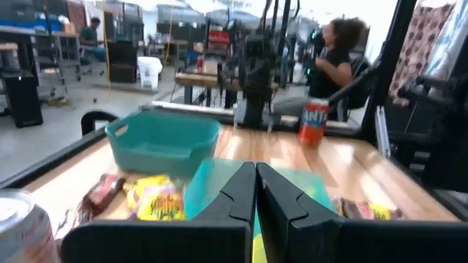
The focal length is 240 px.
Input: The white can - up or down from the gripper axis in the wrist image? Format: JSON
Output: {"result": "down"}
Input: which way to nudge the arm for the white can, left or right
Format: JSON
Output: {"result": "left"}
